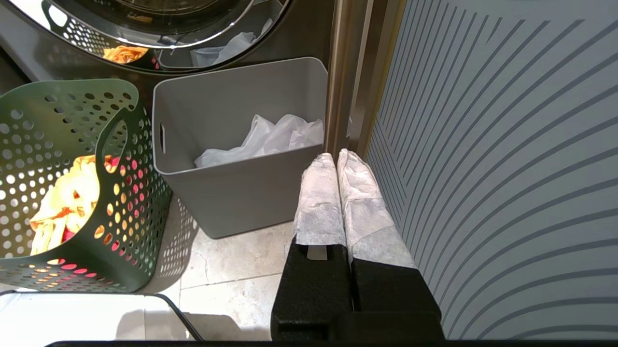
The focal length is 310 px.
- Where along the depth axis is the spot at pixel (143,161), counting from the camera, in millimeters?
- 629mm
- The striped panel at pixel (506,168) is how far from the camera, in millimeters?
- 186mm
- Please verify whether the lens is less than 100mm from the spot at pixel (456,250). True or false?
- false
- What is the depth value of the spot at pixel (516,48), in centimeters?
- 17.0cm
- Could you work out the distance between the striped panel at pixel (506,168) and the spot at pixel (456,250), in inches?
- 3.6in
